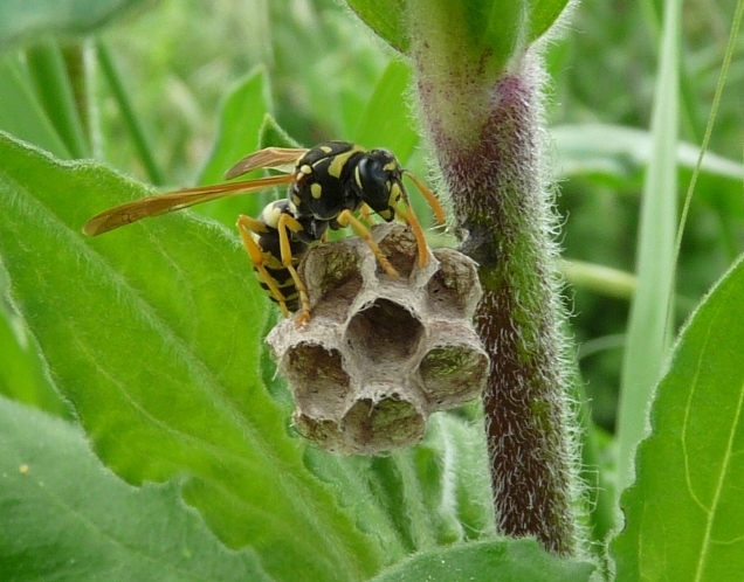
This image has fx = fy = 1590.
Along the camera's viewing axis, the wasp nest at (381, 344) is 8.1 cm out.
The spot at (103, 375) has a depth from the camera of 8.9 cm.
A string stretched from the hairy stem at (509, 284) to the wasp at (301, 212) would measure 1.3 cm.
The z-distance from the camera to the hairy stem at (509, 284) is 8.5 cm.
The estimated depth of the wasp at (301, 212) from the camera is 9.0 cm.
The camera is separated from the spot at (475, 177) by 8.4 cm.
Relative to the camera, the spot at (521, 122) sits at a depth of 8.4 cm.
